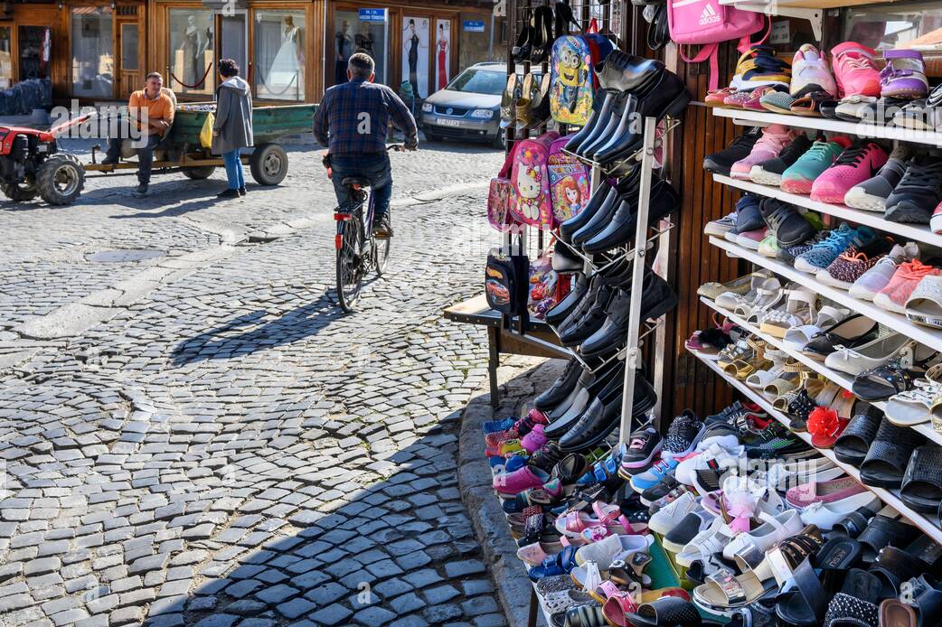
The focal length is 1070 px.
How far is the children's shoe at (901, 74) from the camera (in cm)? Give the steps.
Edge pixels: (905, 49), (905, 99)
Real span across the line of sight ≈ 14.6 cm
Span in the image = 99 − 49 = 50 px
Depth = focal length × real span ÷ span in the image = 1070 × 14.6 ÷ 50 = 312.4 cm
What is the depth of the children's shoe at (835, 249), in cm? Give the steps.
Edge pixels: (795, 269), (865, 228)
Real span across the line of sight ≈ 27.1 cm
Span in the image = √((865 − 795)² + (269 − 228)²) = 81 px
Depth = focal length × real span ÷ span in the image = 1070 × 27.1 ÷ 81 = 358.0 cm
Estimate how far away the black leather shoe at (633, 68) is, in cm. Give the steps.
Edge pixels: (595, 72), (663, 65)
Real span across the line of sight ≈ 28.1 cm
Span in the image = √((663 − 595)² + (72 − 65)²) = 68 px
Depth = focal length × real span ÷ span in the image = 1070 × 28.1 ÷ 68 = 442.2 cm
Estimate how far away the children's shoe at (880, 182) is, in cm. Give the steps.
Edge pixels: (897, 145), (863, 211)
Real span across the line of sight ≈ 22.3 cm
Span in the image = √((897 − 863)² + (211 − 145)²) = 74 px
Depth = focal length × real span ÷ span in the image = 1070 × 22.3 ÷ 74 = 322.4 cm
